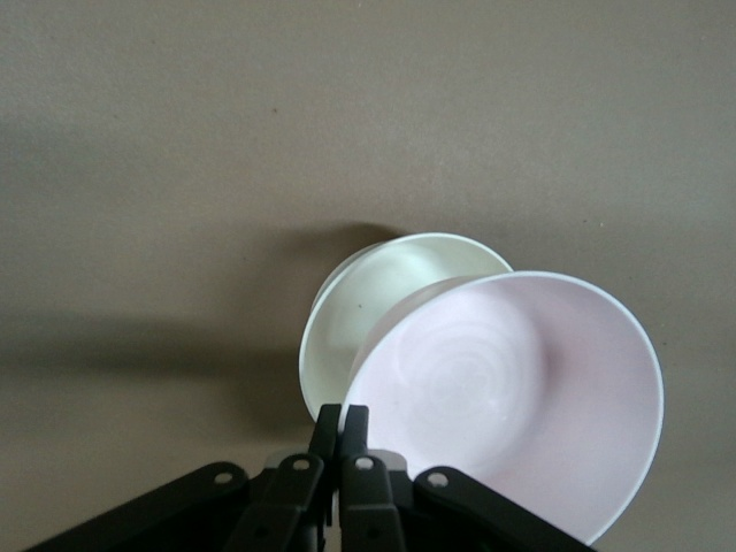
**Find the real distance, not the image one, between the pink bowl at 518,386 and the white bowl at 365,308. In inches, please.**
3.3 inches

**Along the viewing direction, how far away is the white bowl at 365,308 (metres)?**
0.230 metres

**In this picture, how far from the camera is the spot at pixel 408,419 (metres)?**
0.184 metres

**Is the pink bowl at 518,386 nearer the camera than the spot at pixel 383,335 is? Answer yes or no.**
no

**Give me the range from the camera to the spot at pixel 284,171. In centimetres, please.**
21.2 centimetres

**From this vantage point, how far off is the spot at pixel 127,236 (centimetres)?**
19.9 centimetres

